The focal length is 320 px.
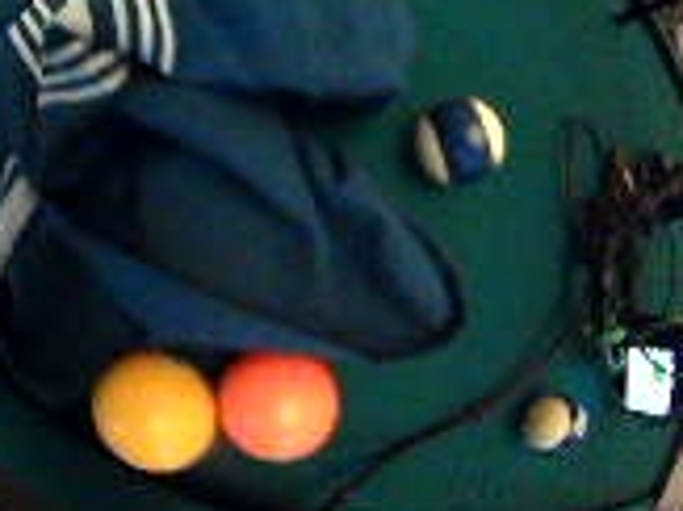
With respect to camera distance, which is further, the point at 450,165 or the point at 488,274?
the point at 488,274

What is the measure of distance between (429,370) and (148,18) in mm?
252

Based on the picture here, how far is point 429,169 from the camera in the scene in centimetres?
19.4

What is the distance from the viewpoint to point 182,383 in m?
0.123

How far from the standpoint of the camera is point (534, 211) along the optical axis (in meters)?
0.257

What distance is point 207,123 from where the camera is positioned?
0.102 m

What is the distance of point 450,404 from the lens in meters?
0.231

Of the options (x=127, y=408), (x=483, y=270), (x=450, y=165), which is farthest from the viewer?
(x=483, y=270)

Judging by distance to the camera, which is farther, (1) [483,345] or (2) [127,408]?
(1) [483,345]

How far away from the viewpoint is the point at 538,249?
259mm

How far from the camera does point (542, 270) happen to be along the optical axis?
26.2 centimetres

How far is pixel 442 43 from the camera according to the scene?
0.221 m

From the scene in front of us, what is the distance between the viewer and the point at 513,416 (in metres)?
0.259

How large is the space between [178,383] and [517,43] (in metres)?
0.391

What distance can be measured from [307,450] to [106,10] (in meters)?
0.198

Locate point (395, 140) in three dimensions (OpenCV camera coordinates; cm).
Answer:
(3.9, -7.6, 20.6)

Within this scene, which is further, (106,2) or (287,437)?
(287,437)

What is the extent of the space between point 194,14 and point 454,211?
20.1 centimetres

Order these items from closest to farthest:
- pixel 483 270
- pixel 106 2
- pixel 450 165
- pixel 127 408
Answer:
1. pixel 106 2
2. pixel 127 408
3. pixel 450 165
4. pixel 483 270

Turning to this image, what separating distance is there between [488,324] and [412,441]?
0.102m

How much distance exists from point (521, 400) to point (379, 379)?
15.5cm

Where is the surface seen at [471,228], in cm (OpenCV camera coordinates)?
(9.6, -1.7, 22.9)

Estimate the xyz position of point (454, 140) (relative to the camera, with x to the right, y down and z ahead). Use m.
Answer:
(0.070, -0.066, 0.179)
